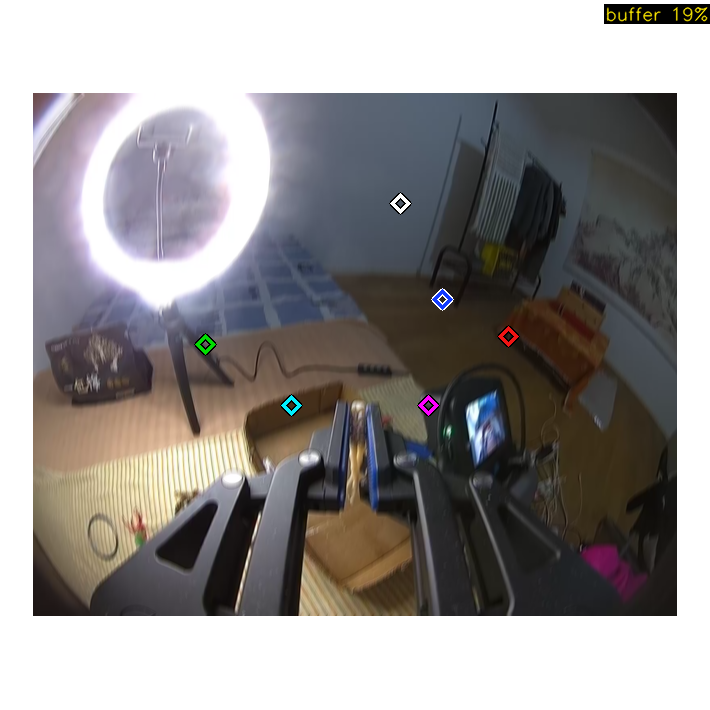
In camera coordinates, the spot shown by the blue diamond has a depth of 1.76 m.
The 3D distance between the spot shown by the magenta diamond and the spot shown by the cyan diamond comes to 0.24 m.
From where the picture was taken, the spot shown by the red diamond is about 1.43 m away.
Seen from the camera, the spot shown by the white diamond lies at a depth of 1.60 m.
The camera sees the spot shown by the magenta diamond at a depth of 0.15 m.
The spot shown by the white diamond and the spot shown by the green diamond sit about 1.68 m from each other.
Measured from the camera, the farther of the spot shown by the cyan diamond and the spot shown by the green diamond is the spot shown by the green diamond.
